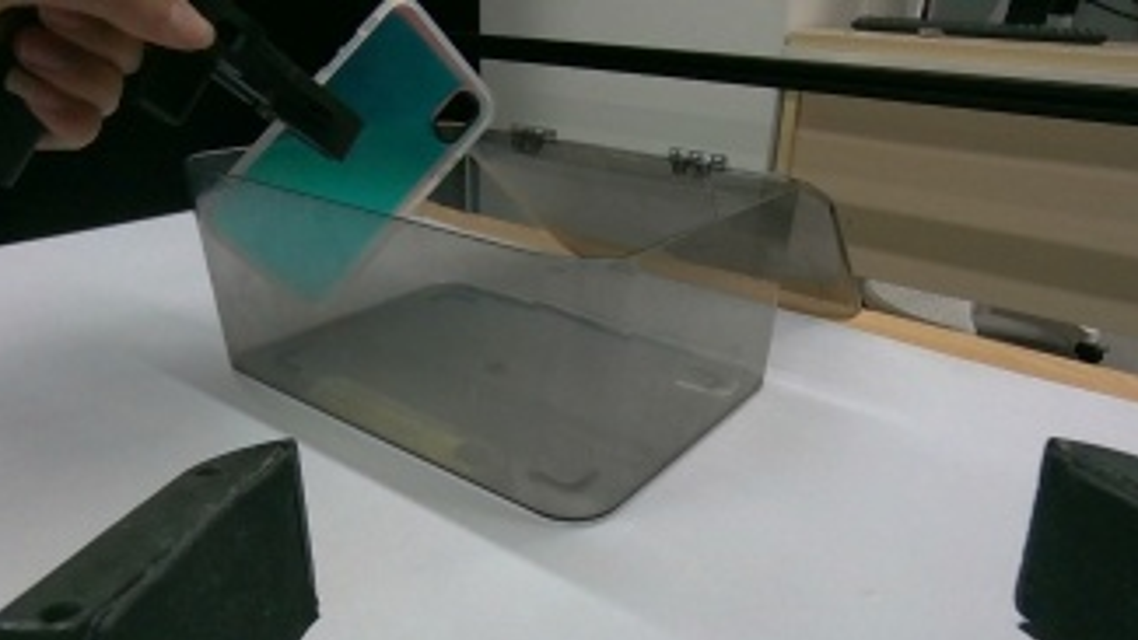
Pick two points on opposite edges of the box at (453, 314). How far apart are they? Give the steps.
Actual size ≈ 25.1 cm
Edge pixels: (214, 284), (766, 354)
Apparent size = √((766 - 214)² + (354 - 284)²) = 556 px
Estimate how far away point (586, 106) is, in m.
1.650
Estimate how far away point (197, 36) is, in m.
0.287
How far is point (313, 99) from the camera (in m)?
0.331
